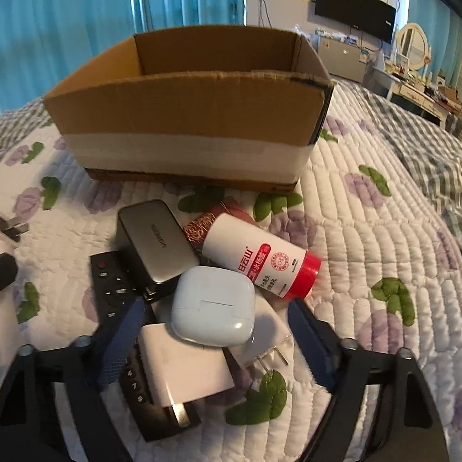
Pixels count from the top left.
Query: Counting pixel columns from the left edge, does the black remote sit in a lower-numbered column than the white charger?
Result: Yes
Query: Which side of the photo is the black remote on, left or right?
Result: Left
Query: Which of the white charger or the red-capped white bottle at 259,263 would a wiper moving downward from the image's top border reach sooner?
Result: The red-capped white bottle
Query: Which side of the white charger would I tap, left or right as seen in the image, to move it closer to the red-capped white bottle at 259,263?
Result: Left
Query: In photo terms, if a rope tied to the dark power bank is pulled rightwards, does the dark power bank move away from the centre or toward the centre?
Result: Toward the centre
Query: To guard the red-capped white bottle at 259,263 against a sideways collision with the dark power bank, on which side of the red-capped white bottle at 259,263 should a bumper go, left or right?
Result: Left
